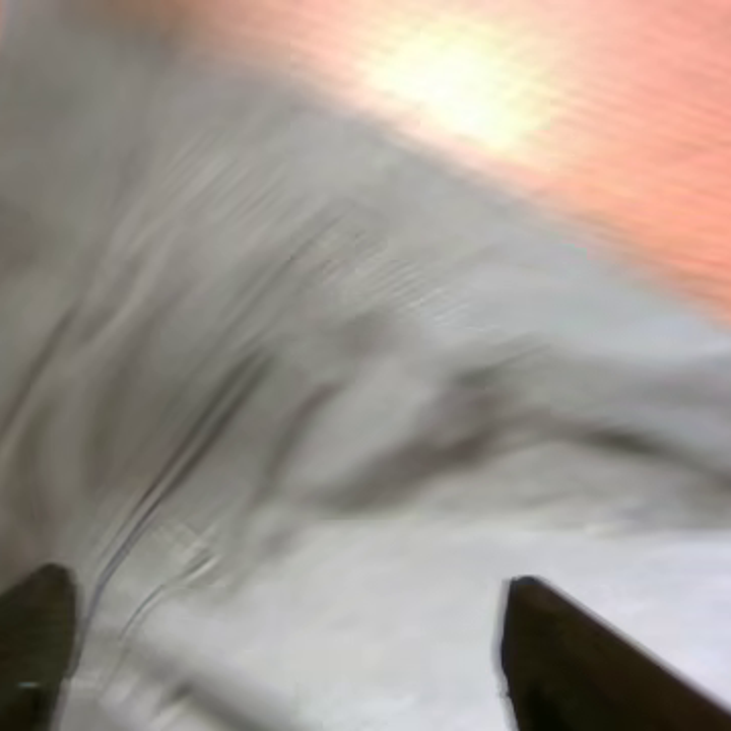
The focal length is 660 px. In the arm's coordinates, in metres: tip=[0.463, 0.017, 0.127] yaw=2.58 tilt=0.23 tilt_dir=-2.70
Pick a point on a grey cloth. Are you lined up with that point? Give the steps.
Grey cloth: at (256, 376)
Going straight down, the gripper lands at: (241, 364)
Error right in the picture ≈ 0.005 m
Error up in the picture ≈ -0.005 m
Picture right, in the arm's axes = (cos(yaw), sin(yaw)) = (cos(2.58), sin(2.58)) = (-0.846, 0.533)
Picture up, in the arm's axes = (-sin(yaw), cos(yaw)) = (-0.533, -0.846)
Move = error right × picture right + error up × picture up = 0.005 × (-0.846, 0.533) + (-0.005) × (-0.533, -0.846) = (-0.002, 0.007) m
Target = tip + move = (0.463, 0.017) + (-0.002, 0.007) = (0.461, 0.024) m
Distance to move = √((-0.002)² + 0.007²) = 0.007 m
Lined up (within 0.02 m)? 0.007 < 0.02, so yes
